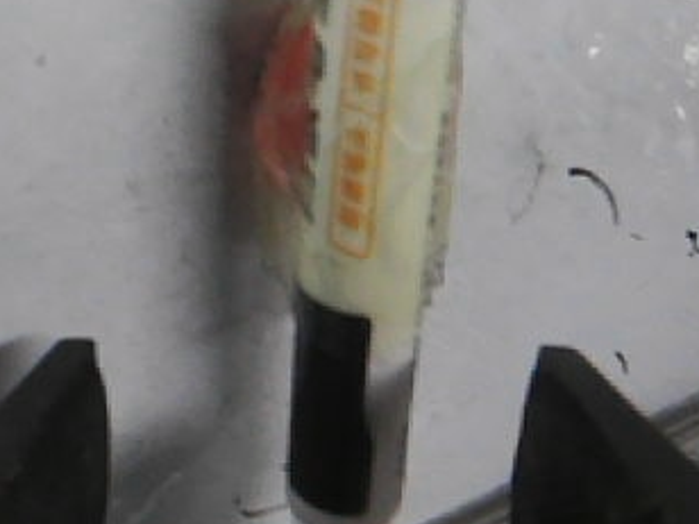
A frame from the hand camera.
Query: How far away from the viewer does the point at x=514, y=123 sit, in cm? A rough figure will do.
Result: around 16 cm
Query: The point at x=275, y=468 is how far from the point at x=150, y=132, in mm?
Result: around 59 mm
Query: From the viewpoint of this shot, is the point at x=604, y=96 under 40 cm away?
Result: yes
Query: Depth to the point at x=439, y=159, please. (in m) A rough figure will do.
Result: around 0.12 m
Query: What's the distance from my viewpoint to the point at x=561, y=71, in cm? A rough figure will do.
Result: around 16 cm
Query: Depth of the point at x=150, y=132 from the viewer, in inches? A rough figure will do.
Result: around 5 in
